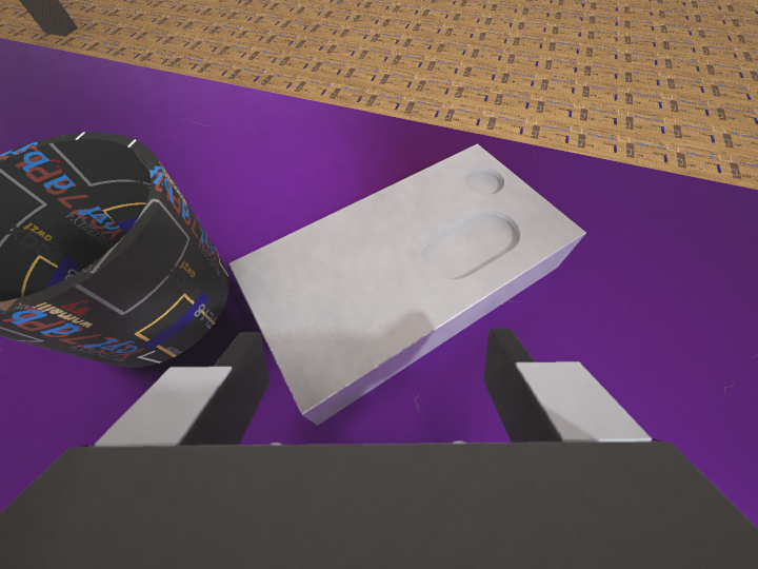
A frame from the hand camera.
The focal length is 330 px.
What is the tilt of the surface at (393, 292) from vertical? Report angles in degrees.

90

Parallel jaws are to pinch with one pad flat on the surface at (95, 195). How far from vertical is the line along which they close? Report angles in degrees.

87

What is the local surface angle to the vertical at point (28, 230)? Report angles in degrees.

3

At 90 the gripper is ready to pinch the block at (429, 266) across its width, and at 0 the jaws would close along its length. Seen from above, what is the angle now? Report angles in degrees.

32

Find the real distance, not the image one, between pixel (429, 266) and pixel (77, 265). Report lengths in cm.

20.0

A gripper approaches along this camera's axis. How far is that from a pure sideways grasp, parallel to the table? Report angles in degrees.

60

